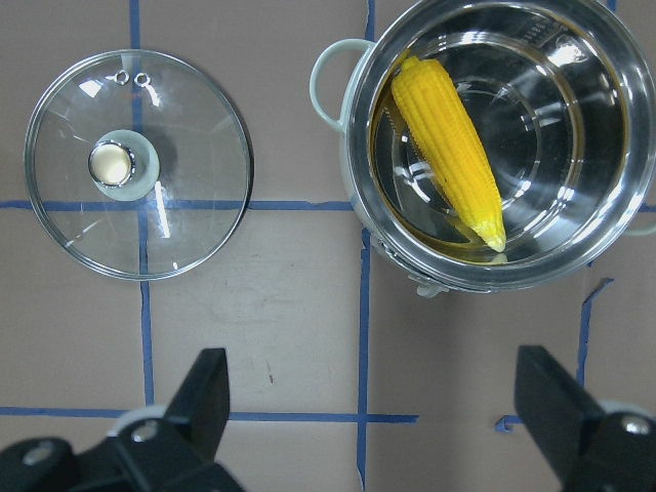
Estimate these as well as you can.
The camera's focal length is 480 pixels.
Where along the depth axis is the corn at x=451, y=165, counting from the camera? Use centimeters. Approximately 41.4 centimeters.
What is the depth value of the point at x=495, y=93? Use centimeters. Approximately 46.6 centimeters.
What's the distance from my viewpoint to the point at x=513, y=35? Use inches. Approximately 15.8 inches.
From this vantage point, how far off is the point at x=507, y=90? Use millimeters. Approximately 461 millimeters.
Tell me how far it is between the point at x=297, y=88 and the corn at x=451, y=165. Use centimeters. Approximately 18.5 centimeters.
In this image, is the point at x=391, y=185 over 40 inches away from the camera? No.
